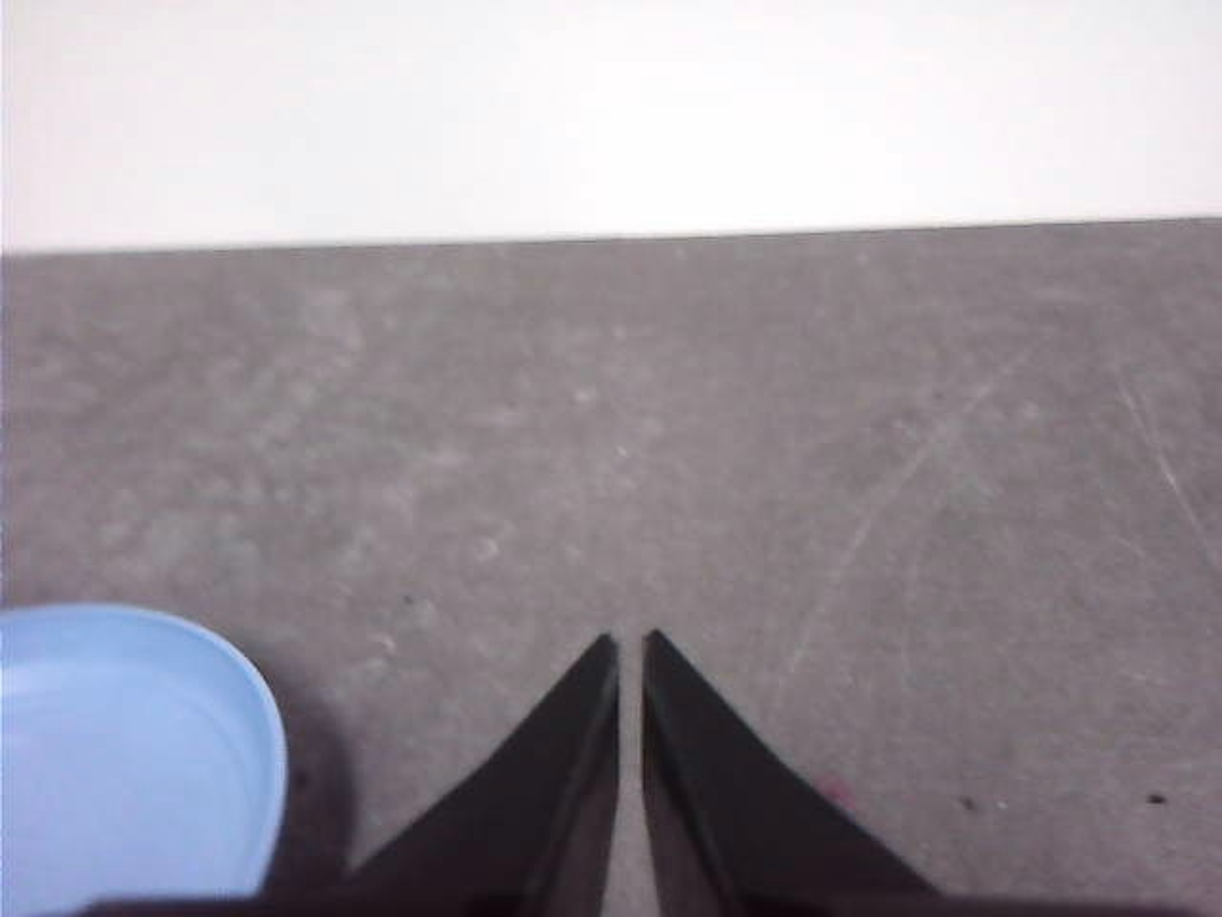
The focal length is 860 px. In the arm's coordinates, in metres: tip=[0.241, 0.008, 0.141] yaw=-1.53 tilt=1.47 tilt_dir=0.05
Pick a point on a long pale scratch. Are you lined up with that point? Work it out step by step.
Long pale scratch: pixel (982, 392)
Going straight down, the gripper lands: below the image
Gap right in the image ~ 0.177 m
Gap up in the image ~ 0.324 m
Image right, in the arm's axes = (cos(yaw), sin(yaw)) = (cos(-1.53), sin(-1.53)) = (0.041, -0.999)
Image up, in the arm's axes = (-sin(yaw), cos(yaw)) = (0.999, 0.041)
Move = gap right * image right + gap up * image up = 0.177 * (0.041, -0.999) + 0.324 * (0.999, 0.041) = (0.331, -0.164) m
Goal = tip + move = (0.241, 0.008) + (0.331, -0.164) = (0.572, -0.156) m
Length of the move = sqrt(0.331**2 + (-0.164)**2) = 0.369 m
Lined up (within 0.02 m)? 0.369 >= 0.02, so no
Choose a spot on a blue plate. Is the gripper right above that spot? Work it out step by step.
Blue plate: pixel (142, 759)
Going straight down, the gripper lands: below the image
Gap right in the image ~ -0.162 m
Gap up in the image ~ 0.101 m
Image right, in the arm's axes = (cos(yaw), sin(yaw)) = (cos(-1.53), sin(-1.53)) = (0.041, -0.999)
Image up, in the arm's axes = (-sin(yaw), cos(yaw)) = (0.999, 0.041)
Move = gap right * image right + gap up * image up = -0.162 * (0.041, -0.999) + 0.101 * (0.999, 0.041) = (0.094, 0.166) m
Goal = tip + move = (0.241, 0.008) + (0.094, 0.166) = (0.335, 0.174) m
Length of the move = sqrt(0.094**2 + 0.166**2) = 0.191 m
Lined up (within 0.02 m)? 0.191 >= 0.02, so no
